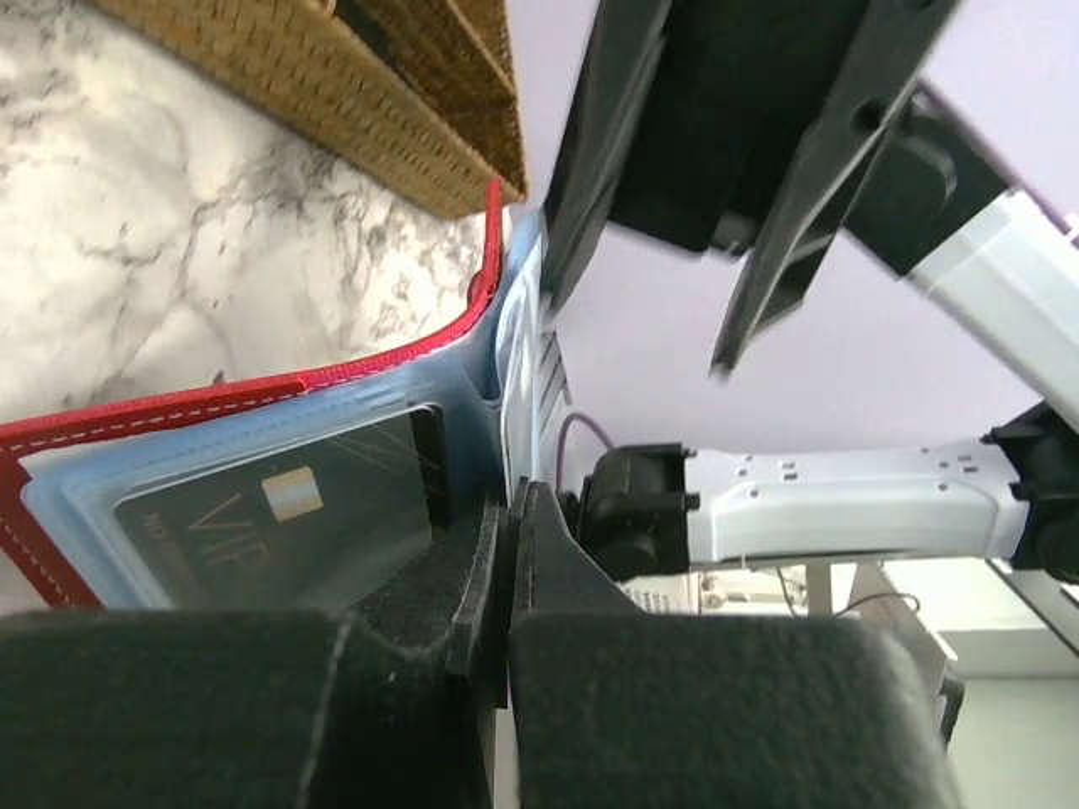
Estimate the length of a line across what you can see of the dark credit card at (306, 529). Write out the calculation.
Actual size ≈ 5.1 cm
Endpoints: (154, 576), (445, 488)
Apparent size = √((445 − 154)² + (576 − 488)²) = 304 px
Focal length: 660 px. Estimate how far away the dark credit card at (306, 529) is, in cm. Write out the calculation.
Distance = focal length × actual size ÷ apparent size = 660 × 5.1 ÷ 304 = 11.1 cm
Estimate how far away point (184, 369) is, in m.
0.226
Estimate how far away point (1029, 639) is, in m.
2.621
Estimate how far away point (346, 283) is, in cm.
33.6
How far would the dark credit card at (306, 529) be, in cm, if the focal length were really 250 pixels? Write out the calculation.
Distance = focal length × actual size ÷ apparent size = 250 × 5.1 ÷ 304 = 4.2 cm
